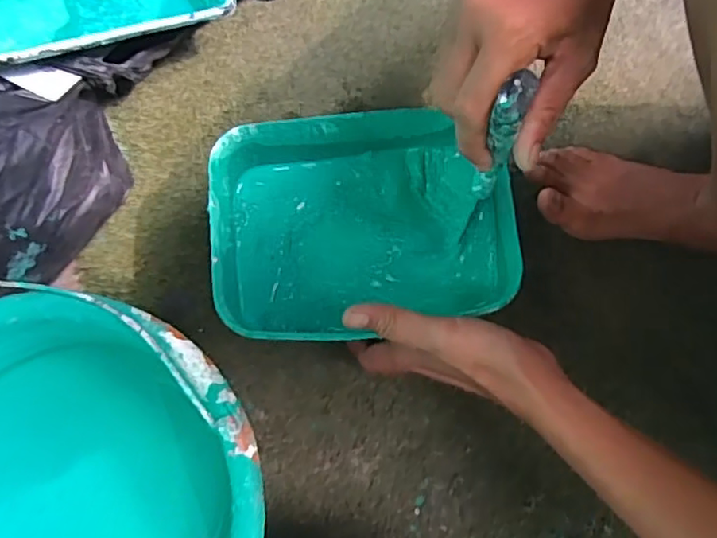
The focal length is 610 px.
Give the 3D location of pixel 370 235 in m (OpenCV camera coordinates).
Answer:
(0.009, -0.025, 0.446)

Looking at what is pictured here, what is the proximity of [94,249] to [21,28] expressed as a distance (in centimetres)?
17.8

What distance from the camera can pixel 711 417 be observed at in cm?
49.1

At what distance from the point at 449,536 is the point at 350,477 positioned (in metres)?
0.085

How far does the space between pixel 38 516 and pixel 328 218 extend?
0.265m

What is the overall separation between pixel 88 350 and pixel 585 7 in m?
0.353

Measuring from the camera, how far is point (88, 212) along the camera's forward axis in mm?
476

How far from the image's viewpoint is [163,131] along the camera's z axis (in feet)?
1.757

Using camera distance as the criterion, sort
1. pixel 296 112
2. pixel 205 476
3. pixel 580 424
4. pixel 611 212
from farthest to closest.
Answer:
pixel 296 112
pixel 611 212
pixel 205 476
pixel 580 424

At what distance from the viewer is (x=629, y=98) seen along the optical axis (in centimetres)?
55.9

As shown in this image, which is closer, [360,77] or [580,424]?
[580,424]

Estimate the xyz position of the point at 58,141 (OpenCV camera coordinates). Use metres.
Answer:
(-0.220, -0.094, 0.449)

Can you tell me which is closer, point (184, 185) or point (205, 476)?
point (205, 476)

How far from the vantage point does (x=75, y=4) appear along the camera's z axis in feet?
1.591

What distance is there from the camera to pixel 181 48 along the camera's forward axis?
0.561m

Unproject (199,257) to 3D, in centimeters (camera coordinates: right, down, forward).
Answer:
(-13.3, -1.0, 51.5)

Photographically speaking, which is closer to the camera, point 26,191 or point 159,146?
point 26,191

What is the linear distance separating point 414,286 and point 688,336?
0.250m

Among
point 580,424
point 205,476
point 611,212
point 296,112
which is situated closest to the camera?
point 580,424

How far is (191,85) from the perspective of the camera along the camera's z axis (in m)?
0.551

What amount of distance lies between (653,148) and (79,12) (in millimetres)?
508

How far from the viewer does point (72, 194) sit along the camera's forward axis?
46.2cm

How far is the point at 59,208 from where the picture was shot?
1.486ft
